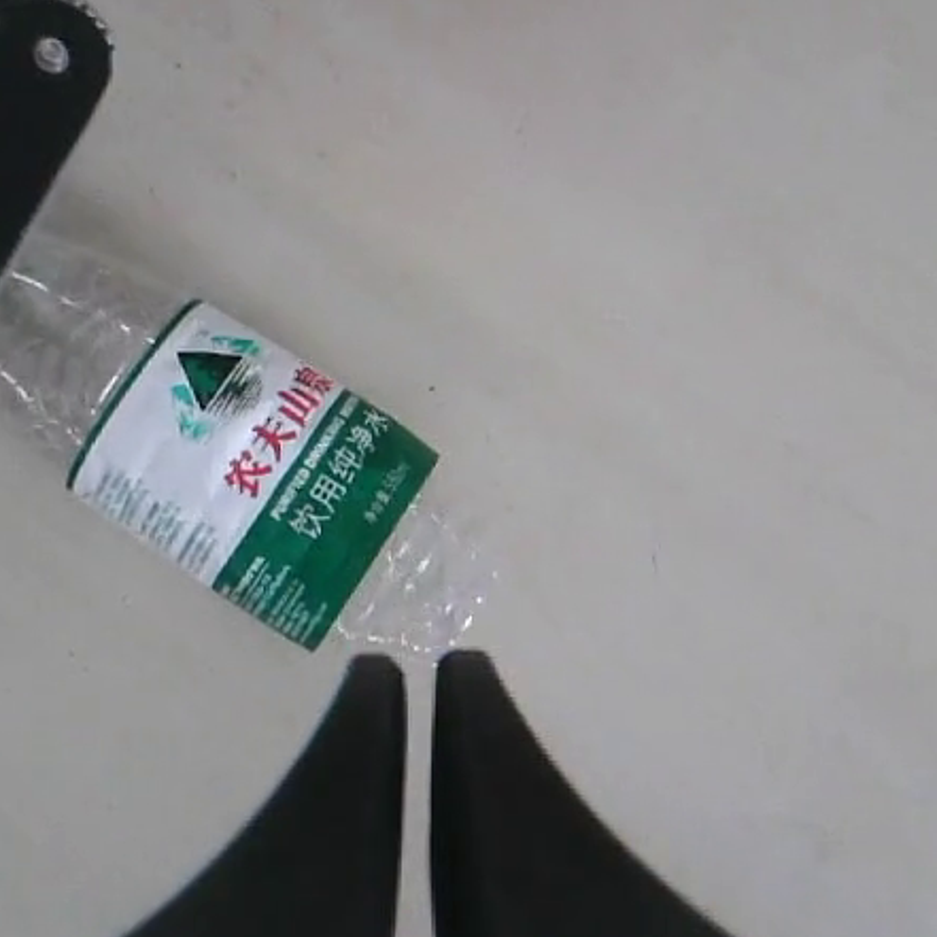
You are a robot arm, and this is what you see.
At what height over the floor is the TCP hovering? 24.0 centimeters
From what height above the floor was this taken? 36.0 centimeters
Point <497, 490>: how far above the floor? 0.0 centimeters
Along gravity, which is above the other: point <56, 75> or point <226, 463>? Point <56, 75>
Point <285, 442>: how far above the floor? 4.6 centimeters
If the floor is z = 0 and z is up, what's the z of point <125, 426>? 4.7 centimeters
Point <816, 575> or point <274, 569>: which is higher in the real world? Point <274, 569>
